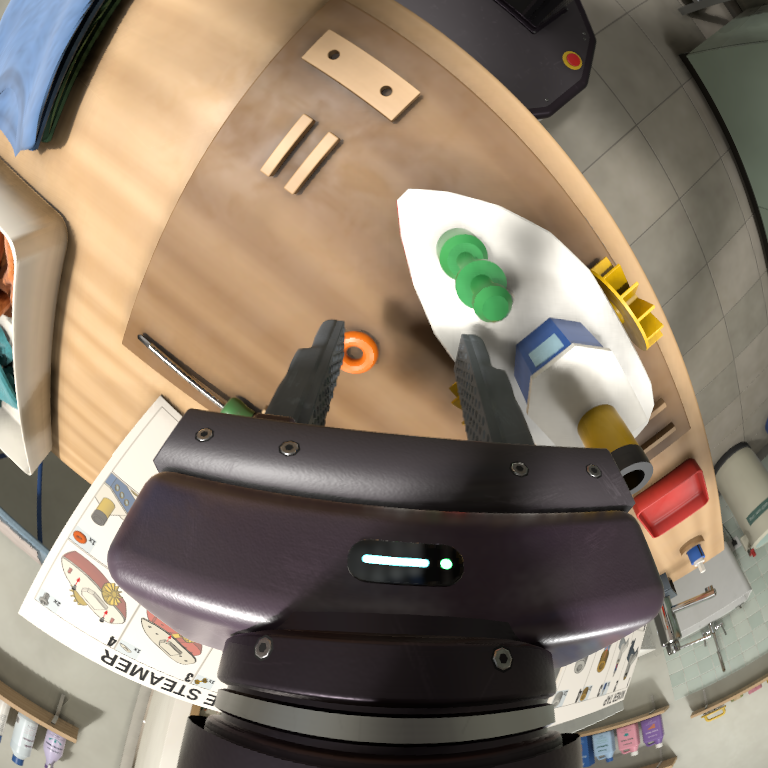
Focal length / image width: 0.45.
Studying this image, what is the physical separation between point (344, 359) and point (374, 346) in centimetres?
2.4

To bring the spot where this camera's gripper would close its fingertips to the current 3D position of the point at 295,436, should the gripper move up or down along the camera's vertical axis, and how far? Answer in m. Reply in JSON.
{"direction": "down", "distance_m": 0.030}

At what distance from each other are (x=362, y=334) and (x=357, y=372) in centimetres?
3.0

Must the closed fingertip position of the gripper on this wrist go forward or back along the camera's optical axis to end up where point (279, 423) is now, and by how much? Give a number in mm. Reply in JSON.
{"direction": "back", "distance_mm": 85}

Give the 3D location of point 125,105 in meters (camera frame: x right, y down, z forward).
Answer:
(-0.202, -0.218, 0.155)

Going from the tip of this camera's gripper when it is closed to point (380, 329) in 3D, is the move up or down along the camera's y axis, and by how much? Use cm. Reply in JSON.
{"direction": "up", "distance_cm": 2.0}

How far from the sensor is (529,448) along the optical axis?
0.078 metres

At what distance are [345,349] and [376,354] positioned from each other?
2.2 cm

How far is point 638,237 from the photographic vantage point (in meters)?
0.872

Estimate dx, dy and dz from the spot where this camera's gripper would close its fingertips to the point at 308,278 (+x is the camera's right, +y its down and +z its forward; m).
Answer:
(-0.059, -0.053, 0.063)

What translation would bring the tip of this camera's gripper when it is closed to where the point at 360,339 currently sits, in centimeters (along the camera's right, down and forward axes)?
(-2.4, -1.2, 7.6)

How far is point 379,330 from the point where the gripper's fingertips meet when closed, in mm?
85

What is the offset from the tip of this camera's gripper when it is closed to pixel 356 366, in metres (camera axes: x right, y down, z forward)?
(-0.028, 0.006, 0.088)

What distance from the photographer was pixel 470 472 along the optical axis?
7.0 cm

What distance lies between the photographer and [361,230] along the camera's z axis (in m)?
0.205

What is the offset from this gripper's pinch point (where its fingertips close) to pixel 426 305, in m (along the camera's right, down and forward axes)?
(0.014, -0.023, 0.017)

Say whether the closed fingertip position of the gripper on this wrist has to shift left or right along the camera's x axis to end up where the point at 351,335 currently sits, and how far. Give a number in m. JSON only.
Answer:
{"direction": "left", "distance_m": 0.031}

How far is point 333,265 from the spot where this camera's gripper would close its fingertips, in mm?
92

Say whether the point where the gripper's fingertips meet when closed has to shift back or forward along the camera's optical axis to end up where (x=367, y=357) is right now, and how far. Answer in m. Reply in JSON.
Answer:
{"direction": "forward", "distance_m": 0.083}

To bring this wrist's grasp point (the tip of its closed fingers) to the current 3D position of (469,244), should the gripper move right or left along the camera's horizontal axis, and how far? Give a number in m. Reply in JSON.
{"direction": "right", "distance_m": 0.028}
